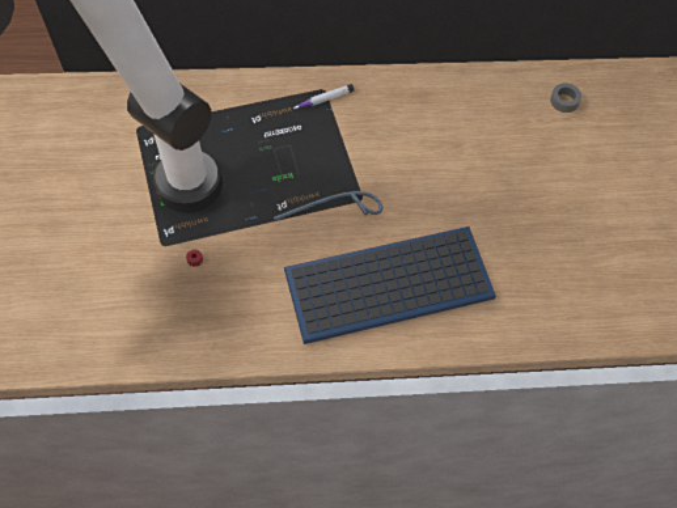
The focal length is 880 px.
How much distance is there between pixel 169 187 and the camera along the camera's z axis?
1.397 m

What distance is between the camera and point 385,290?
4.357ft

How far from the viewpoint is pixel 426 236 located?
137.6cm

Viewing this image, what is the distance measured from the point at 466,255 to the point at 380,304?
6.30 inches

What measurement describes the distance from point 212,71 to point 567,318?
748 mm

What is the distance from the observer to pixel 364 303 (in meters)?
1.317

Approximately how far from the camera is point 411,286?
52.38 inches

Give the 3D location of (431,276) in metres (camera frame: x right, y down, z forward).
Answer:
(0.143, 0.035, 1.336)

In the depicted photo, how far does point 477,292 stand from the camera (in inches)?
52.18

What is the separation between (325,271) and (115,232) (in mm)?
338

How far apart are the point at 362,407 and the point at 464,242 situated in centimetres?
41.5

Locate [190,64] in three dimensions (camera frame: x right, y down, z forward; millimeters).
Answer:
(-335, -429, 2025)

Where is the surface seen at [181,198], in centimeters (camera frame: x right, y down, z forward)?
(-24.4, -8.6, 138.7)

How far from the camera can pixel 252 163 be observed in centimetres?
146.4

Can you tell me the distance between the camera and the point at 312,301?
1.318m

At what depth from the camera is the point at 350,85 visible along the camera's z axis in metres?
1.530
